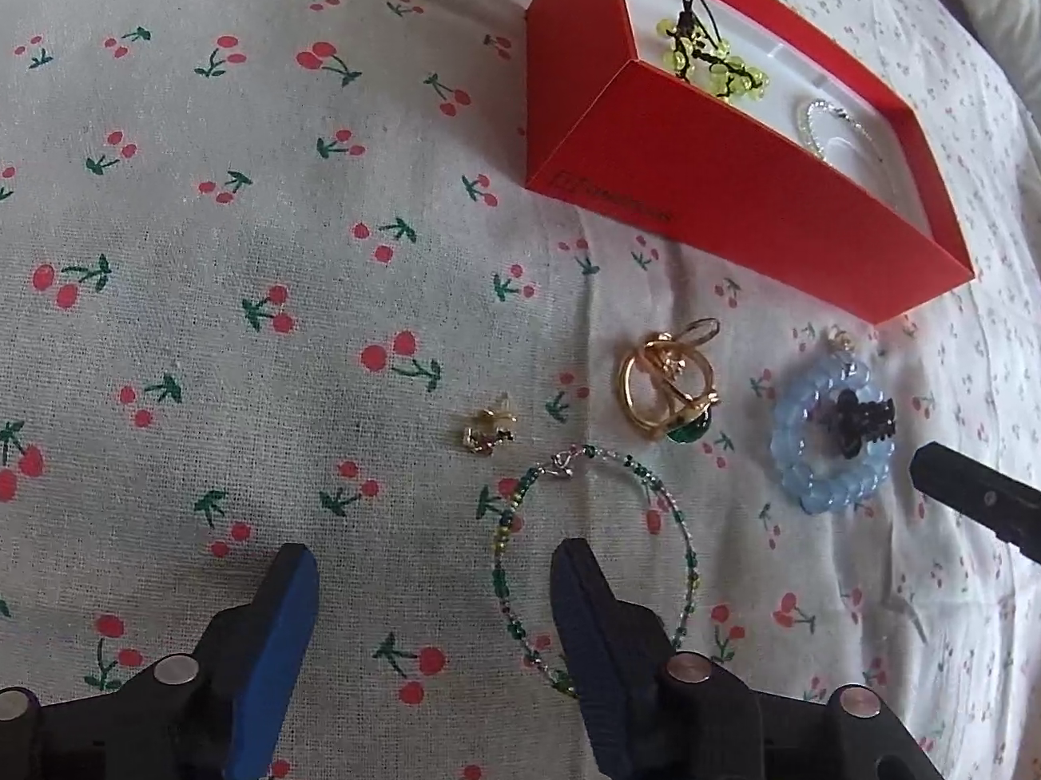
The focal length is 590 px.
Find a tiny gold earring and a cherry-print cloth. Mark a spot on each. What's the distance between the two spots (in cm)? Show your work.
Tiny gold earring: pixel (490, 428), depth: about 13.8 cm
Cherry-print cloth: pixel (175, 247), depth: about 12.2 cm
Gap across the image: about 8.3 cm
Depth gap = 13.8 - 12.2 = 1.6 cm
Total distance = sqrt(gap across the image^2 + depth gap^2) = sqrt(8.3^2 + 1.6^2) = 8.5 cm
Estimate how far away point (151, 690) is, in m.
0.069
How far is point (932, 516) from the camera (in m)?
0.187
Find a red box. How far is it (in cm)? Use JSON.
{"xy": [632, 143], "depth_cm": 13.8}
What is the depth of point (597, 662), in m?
0.079
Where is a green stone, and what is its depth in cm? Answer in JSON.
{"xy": [689, 431], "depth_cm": 15.1}
